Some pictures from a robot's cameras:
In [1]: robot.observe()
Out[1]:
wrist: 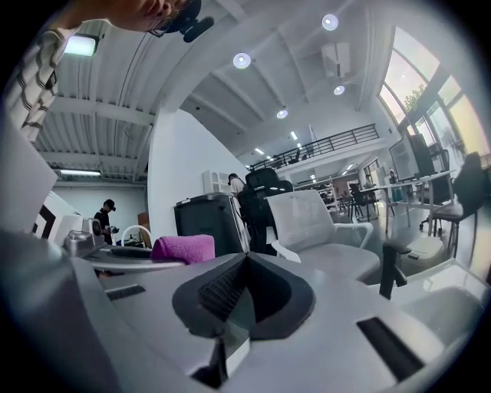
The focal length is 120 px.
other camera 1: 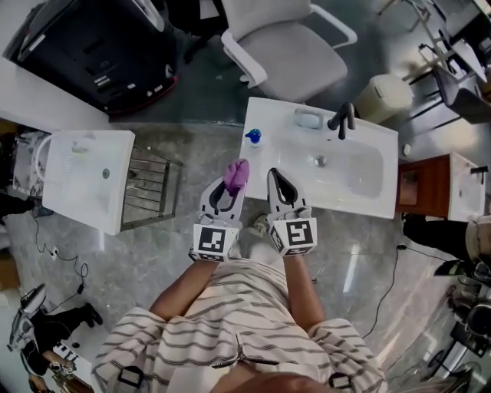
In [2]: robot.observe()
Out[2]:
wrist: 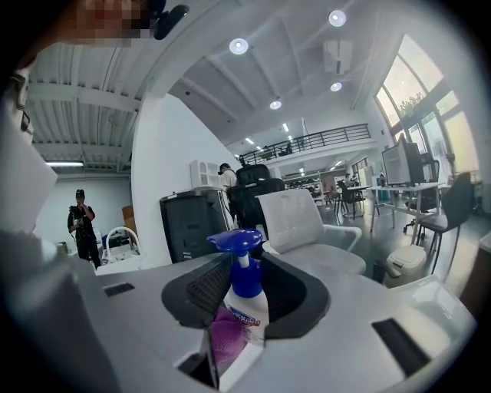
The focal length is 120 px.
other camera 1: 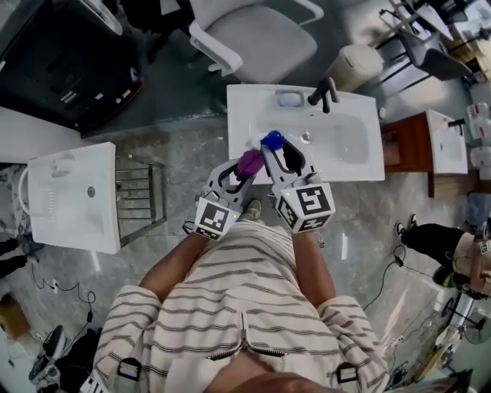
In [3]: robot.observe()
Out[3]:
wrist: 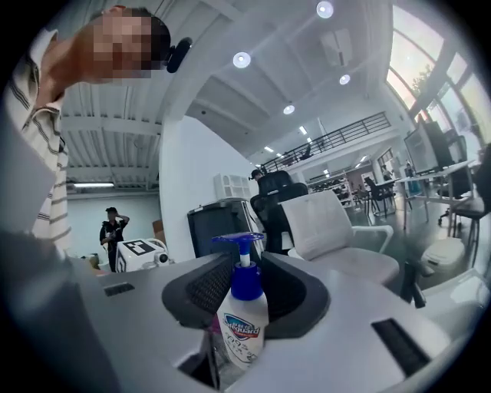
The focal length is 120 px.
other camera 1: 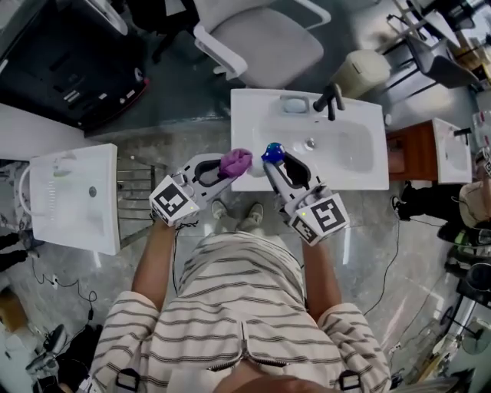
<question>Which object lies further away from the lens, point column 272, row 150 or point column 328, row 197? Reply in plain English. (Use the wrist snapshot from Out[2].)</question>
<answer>Looking at point column 272, row 150 and point column 328, row 197, the one further back is point column 272, row 150.</answer>
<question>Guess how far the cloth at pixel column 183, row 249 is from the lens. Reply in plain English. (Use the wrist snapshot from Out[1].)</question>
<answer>Judging by eye, the cloth at pixel column 183, row 249 is 0.11 meters from the camera.</answer>
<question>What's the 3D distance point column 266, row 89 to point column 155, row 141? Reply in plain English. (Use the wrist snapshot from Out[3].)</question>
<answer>A straight line from point column 266, row 89 to point column 155, row 141 would be 4.97 meters long.</answer>
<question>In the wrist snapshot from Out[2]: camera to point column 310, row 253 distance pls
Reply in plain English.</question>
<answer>Judging by eye, point column 310, row 253 is 0.67 meters from the camera.</answer>
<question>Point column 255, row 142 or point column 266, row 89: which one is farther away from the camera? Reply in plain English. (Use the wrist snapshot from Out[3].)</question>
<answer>Comparing point column 266, row 89 and point column 255, row 142, the more distant object is point column 255, row 142.</answer>
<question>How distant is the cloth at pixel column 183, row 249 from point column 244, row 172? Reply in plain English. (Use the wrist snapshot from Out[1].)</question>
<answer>A string stretched from point column 244, row 172 to the cloth at pixel column 183, row 249 would measure 4.15 meters.</answer>
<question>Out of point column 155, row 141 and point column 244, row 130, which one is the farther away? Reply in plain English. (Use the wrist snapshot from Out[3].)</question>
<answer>Between point column 155, row 141 and point column 244, row 130, the one lying at greater depth is point column 244, row 130.</answer>
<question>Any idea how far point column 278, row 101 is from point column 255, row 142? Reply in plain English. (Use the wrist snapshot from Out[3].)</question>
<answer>A straight line from point column 278, row 101 to point column 255, row 142 would be 2.50 meters long.</answer>
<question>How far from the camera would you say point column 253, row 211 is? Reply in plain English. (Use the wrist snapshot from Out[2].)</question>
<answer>The camera's distance to point column 253, row 211 comes out to 1.01 meters.</answer>
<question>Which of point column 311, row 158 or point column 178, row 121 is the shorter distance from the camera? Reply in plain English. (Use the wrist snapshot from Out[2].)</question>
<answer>Between point column 178, row 121 and point column 311, row 158, the nearer to the camera turns out to be point column 178, row 121.</answer>
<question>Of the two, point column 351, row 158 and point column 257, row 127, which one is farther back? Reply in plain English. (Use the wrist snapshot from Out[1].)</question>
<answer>Of point column 351, row 158 and point column 257, row 127, the one with the larger depth is point column 257, row 127.</answer>
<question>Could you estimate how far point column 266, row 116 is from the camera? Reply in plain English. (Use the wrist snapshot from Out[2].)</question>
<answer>Measured from the camera, point column 266, row 116 is 5.25 meters away.</answer>
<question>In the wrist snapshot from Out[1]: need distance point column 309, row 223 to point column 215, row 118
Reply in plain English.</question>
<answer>Between point column 309, row 223 and point column 215, row 118, the distance is 6.36 meters.</answer>
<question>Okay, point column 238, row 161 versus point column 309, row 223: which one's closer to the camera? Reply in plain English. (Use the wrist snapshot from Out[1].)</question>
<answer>Point column 238, row 161 and point column 309, row 223 differ in depth, and the closer of them is point column 309, row 223.</answer>
